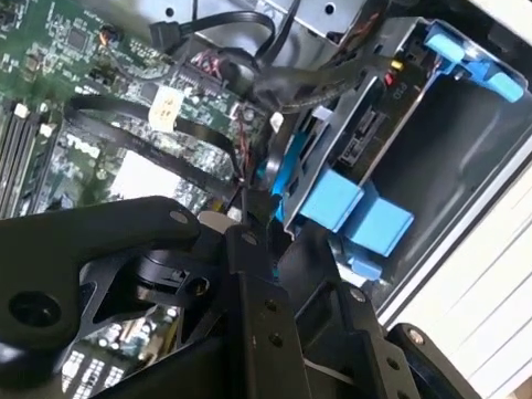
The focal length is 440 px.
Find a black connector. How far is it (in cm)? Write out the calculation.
Pixel: (166, 33)
Edges: (151, 38), (181, 34)
Span in the image = √((181 - 151)² + (38 - 34)²) = 30 px
Physical span ≈ 1.9 cm
Depth = focal length · physical span / span in the image = 440 · 1.9 / 30 = 27.9 cm
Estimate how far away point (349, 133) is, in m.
0.208
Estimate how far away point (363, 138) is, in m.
0.205
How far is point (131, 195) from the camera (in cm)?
35.0
